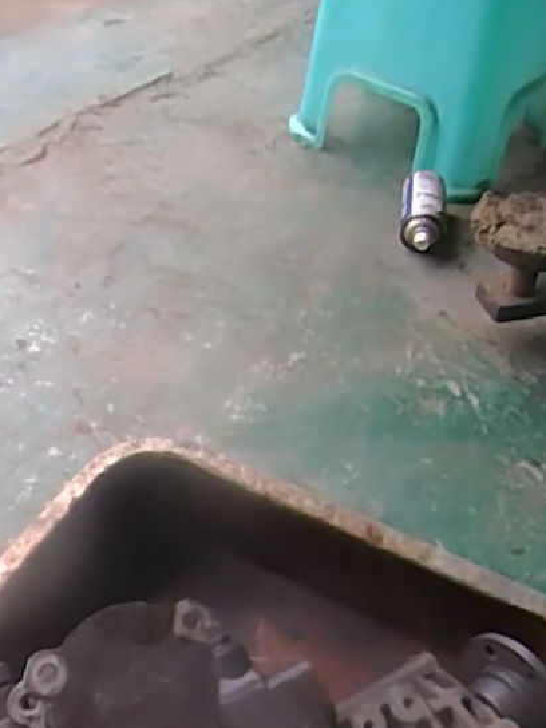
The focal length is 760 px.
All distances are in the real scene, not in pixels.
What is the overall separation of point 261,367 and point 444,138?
25.99 inches

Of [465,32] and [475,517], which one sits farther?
[465,32]

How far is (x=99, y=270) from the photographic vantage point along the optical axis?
1005 mm

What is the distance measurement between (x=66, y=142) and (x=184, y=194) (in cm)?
24.3

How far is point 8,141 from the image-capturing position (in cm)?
124.9

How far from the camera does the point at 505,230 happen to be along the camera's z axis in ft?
2.769

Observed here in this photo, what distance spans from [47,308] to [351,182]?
1.762 ft

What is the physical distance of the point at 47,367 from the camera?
33.69 inches

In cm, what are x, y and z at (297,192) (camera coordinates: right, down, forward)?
(3.9, -26.9, 120.3)

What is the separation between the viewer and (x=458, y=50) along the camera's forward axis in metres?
1.189

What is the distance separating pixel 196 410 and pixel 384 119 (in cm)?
71.4

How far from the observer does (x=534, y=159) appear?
1278 millimetres

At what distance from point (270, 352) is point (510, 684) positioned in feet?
1.573

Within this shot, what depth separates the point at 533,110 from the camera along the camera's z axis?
1.235 metres

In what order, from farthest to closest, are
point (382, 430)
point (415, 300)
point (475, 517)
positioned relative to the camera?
point (415, 300) > point (382, 430) > point (475, 517)

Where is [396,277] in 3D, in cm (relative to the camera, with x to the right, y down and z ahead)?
(16.2, -11.3, 100.3)

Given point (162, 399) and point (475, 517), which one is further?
point (162, 399)

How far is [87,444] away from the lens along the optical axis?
2.546 ft

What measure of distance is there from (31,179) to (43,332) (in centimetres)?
38.1

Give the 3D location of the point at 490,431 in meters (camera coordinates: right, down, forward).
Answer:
(0.234, 0.073, 0.825)

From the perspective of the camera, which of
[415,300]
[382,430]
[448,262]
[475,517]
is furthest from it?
[448,262]

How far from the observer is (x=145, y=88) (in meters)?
1.400

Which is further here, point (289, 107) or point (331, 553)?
point (289, 107)
